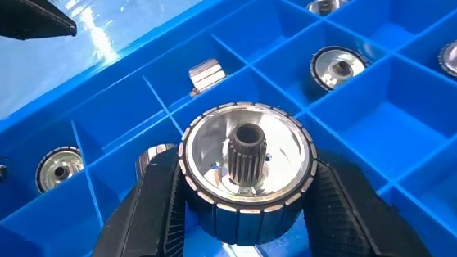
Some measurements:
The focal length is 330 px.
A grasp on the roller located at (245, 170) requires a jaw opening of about 32 millimetres.
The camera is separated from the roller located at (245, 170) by 76 millimetres.
